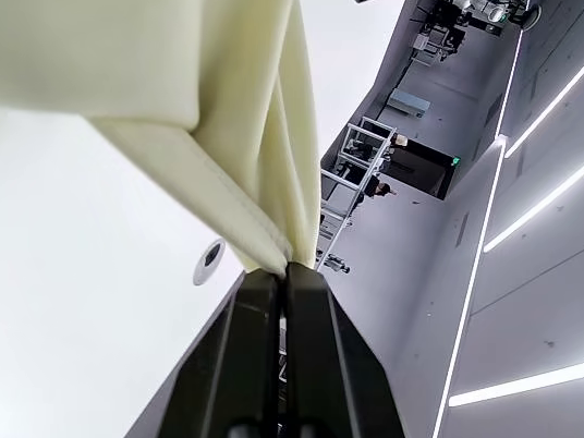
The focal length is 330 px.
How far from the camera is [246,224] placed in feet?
0.292

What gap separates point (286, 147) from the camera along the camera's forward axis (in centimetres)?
10.1

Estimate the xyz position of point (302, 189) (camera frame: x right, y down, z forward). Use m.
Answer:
(0.003, -0.009, 0.102)

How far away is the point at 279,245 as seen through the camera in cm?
9.0

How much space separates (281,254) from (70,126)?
0.110 meters

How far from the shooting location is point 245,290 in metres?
0.073

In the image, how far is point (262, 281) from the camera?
0.078m

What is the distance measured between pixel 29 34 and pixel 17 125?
0.112 ft

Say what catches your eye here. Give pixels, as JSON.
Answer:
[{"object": "cloth", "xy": [157, 69]}]

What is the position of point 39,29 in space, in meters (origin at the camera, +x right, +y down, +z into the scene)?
(-0.075, -0.056, 0.102)

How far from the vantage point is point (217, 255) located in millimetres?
387

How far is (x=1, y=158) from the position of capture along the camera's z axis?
119 millimetres

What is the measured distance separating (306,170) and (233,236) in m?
0.034

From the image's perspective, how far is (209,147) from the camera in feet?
0.328
